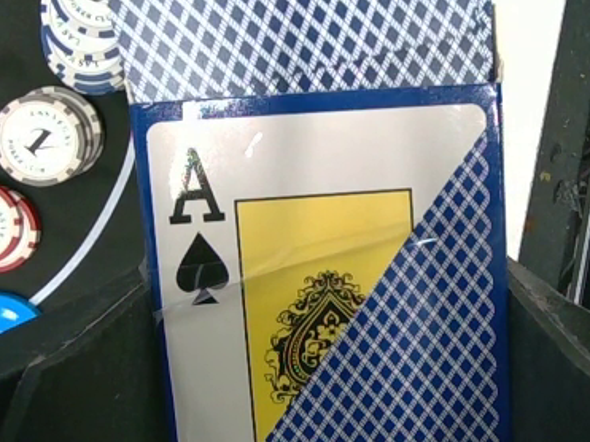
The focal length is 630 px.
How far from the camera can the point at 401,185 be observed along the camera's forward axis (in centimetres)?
10.9

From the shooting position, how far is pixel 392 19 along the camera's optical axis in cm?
10.5

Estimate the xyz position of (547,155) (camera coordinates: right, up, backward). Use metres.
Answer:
(0.122, 0.032, -0.291)

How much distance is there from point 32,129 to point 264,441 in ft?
0.703

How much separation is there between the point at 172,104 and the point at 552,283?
253mm

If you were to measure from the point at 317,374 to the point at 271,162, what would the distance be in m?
0.039

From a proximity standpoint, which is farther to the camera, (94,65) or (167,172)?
(94,65)

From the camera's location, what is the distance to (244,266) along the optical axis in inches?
4.42

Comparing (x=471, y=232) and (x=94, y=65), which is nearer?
(x=471, y=232)

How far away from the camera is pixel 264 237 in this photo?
111 mm

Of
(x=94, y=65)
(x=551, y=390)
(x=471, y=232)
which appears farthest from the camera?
(x=94, y=65)

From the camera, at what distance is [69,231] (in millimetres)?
305

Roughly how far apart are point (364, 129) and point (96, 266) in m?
0.229

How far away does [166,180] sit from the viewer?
0.111 m

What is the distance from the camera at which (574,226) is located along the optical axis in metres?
0.299

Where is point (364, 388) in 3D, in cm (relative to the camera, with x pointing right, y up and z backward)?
(1.3, -3.0, -11.4)

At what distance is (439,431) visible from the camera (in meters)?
0.114

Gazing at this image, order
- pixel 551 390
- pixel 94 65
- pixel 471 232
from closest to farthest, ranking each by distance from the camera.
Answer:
pixel 551 390, pixel 471 232, pixel 94 65

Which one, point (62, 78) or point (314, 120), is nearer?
point (314, 120)

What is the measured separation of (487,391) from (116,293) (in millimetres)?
68

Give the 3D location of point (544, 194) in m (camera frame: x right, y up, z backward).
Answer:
(0.122, 0.013, -0.295)

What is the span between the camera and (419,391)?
0.113 metres

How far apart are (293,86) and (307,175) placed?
0.051 ft
